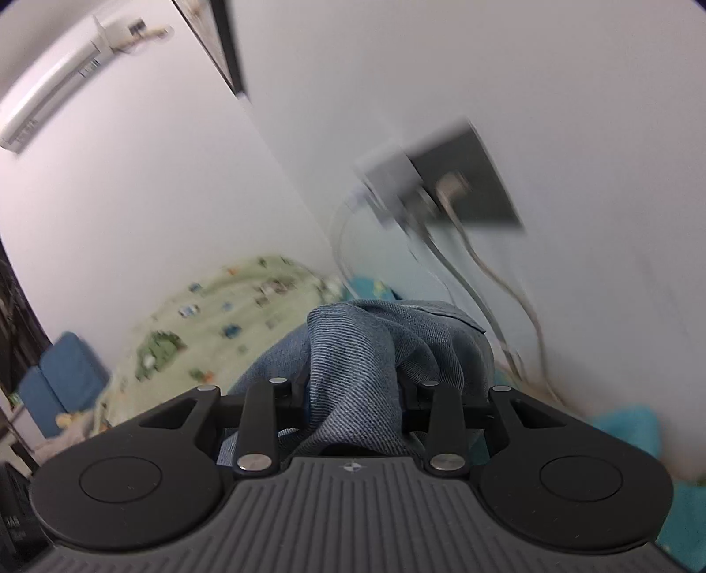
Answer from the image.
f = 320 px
**Which is closer to the camera if you compare pixel (88, 413) and pixel (520, 53)?**
pixel (520, 53)

**What's the front-to-back distance from pixel (467, 194) to pixel (260, 245), relative to the camera? (in centimeters) Round it.**
approximately 105 centimeters

**Camera distance of pixel (168, 207)? (in centimeters) Round it.**
approximately 121 centimeters

**does pixel (216, 117) sit further than 57 centimeters away from the lens**
yes

**What's the range from the camera to pixel (112, 360)? (in centimeters) Round it.**
approximately 123 centimeters

**how far is it pixel (168, 207) to pixel (112, 360)
(in centimeters) Round it.**
approximately 78 centimeters

**Compute the norm of the vector from pixel (467, 194) to pixel (520, 53). (in centimeters) Round it.**
approximately 15 centimeters

